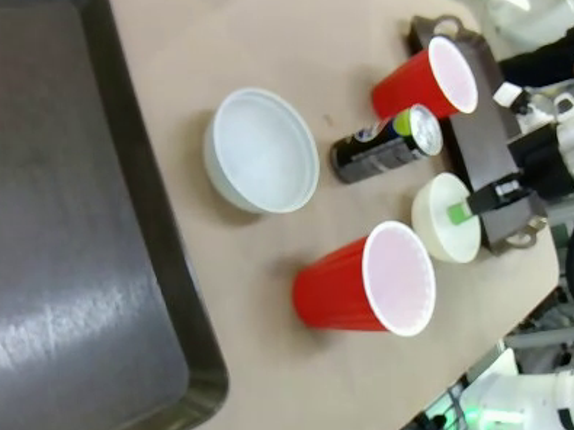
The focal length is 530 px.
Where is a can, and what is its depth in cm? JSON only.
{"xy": [406, 138], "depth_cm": 48.1}
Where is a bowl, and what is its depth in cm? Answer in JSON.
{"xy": [260, 148], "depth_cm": 47.9}
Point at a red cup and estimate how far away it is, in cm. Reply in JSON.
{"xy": [438, 79], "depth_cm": 55.1}
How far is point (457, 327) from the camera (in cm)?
68.5
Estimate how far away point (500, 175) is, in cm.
85.1
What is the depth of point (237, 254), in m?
0.460
